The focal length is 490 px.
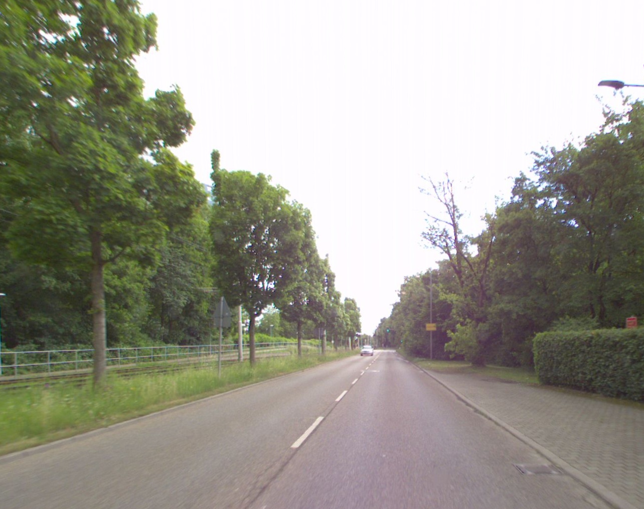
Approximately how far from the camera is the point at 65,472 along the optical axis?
19.6 ft

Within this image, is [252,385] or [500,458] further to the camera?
[252,385]

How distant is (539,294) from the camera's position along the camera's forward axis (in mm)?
21781

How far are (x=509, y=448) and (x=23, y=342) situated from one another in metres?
30.6

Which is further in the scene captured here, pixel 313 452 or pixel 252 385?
pixel 252 385

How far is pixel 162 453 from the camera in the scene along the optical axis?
6929 mm

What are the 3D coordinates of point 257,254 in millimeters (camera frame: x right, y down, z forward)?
(-3198, 128, 26067)

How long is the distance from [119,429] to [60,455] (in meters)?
2.00

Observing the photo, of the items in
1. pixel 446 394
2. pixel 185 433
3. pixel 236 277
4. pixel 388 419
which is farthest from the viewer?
pixel 236 277

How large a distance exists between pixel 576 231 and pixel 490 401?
44.7ft

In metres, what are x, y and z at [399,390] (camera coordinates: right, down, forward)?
(2.68, 4.55, 15.94)

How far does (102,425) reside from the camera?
9059 mm

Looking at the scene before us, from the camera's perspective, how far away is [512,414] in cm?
967

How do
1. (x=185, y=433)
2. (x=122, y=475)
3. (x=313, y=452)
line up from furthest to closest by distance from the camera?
1. (x=185, y=433)
2. (x=313, y=452)
3. (x=122, y=475)

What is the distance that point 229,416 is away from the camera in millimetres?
10495

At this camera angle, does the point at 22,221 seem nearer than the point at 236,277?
Yes

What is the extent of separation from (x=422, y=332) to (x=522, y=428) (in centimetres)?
3835

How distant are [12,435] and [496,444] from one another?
7.32m

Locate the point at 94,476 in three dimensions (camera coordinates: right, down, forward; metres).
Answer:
(-2.64, 2.56, 5.71)

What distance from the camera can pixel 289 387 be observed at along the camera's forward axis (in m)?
17.6

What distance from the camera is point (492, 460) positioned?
19.1ft

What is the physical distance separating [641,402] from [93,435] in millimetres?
11786

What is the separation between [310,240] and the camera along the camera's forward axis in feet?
77.0
